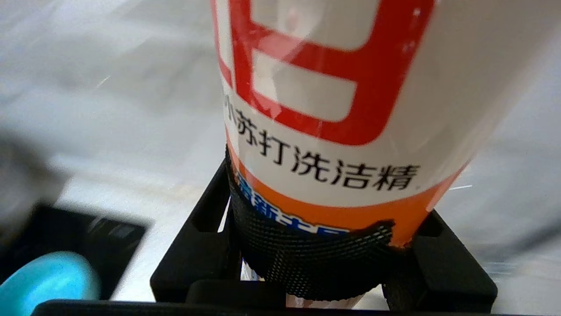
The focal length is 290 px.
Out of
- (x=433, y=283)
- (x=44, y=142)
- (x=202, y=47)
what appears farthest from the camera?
(x=44, y=142)

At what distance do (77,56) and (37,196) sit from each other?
34.3cm

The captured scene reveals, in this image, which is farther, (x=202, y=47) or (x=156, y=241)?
(x=156, y=241)

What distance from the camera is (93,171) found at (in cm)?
53.5

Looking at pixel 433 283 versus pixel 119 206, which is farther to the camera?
pixel 119 206

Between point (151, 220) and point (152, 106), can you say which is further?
point (151, 220)

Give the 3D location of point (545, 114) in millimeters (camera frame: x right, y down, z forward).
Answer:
(268, -49, 288)

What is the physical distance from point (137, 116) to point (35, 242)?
12.19 inches

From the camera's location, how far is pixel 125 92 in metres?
0.37

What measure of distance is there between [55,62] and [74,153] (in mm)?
196

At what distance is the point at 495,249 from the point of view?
47.7 centimetres

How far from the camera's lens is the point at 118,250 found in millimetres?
489

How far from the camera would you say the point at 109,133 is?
0.44 meters

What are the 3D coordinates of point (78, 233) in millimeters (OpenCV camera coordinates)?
(-362, 126, 503)

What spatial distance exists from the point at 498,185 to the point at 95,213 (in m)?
0.66

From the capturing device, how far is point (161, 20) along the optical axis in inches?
11.45

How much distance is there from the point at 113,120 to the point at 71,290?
266 mm

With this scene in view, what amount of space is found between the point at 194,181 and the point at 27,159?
0.982ft

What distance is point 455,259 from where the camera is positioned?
79 mm

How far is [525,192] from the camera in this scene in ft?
1.23

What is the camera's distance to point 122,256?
48.3 centimetres

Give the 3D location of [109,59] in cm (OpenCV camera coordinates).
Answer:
(-20.3, -12.1, 33.4)

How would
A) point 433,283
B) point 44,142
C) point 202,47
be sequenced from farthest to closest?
point 44,142 → point 202,47 → point 433,283
